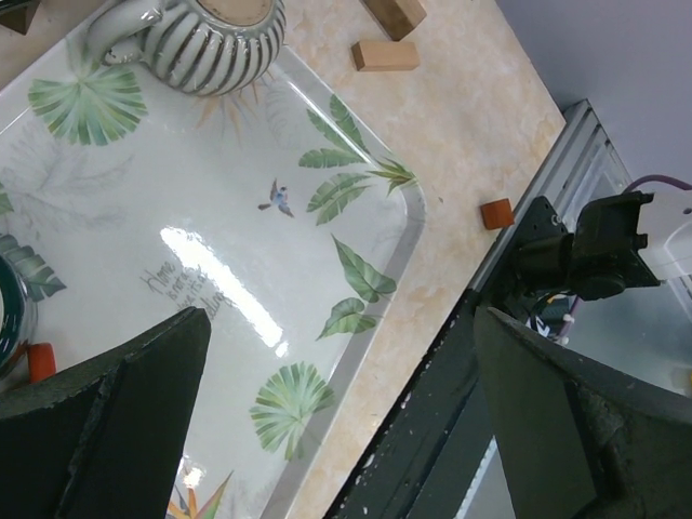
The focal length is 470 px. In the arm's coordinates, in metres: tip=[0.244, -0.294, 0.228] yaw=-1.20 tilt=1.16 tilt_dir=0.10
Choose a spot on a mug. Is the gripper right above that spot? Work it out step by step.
Mug: pixel (205, 42)
Going straight down, the gripper lands at: (179, 340)
Gap right in the picture ≈ -0.016 m (as if seen from straight overhead; perspective puts the point's pixel right of the landing spot)
Gap up in the picture ≈ 0.180 m
Picture right, in the arm's axes = (cos(yaw), sin(yaw)) = (cos(-1.20), sin(-1.20)) = (0.362, -0.932)
Picture up, in the arm's axes = (-sin(yaw), cos(yaw)) = (0.932, 0.362)
Move = gap right * picture right + gap up * picture up = -0.016 * (0.362, -0.932) + 0.180 * (0.932, 0.362) = (0.162, 0.080) m
Goal = tip + move = (0.244, -0.294) + (0.162, 0.080) = (0.406, -0.214) m
Distance to move = sqrt(0.162^2 + 0.080^2) = 0.181 m
Lined up (within 0.02 m)? 0.181 >= 0.02, so no
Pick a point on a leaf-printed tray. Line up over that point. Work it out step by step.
Leaf-printed tray: pixel (161, 200)
Going straight down, the gripper lands at: (179, 340)
Gap right in the picture ≈ -0.021 m
Gap up in the picture ≈ 0.096 m
Picture right, in the arm's axes = (cos(yaw), sin(yaw)) = (cos(-1.20), sin(-1.20)) = (0.362, -0.932)
Picture up, in the arm's axes = (-sin(yaw), cos(yaw)) = (0.932, 0.362)
Move = gap right * picture right + gap up * picture up = -0.021 * (0.362, -0.932) + 0.096 * (0.932, 0.362) = (0.082, 0.054) m
Goal = tip + move = (0.244, -0.294) + (0.082, 0.054) = (0.326, -0.240) m
Distance to move = sqrt(0.082^2 + 0.054^2) = 0.098 m
Lined up before moving (within 0.02 m)? 0.098 >= 0.02, so no
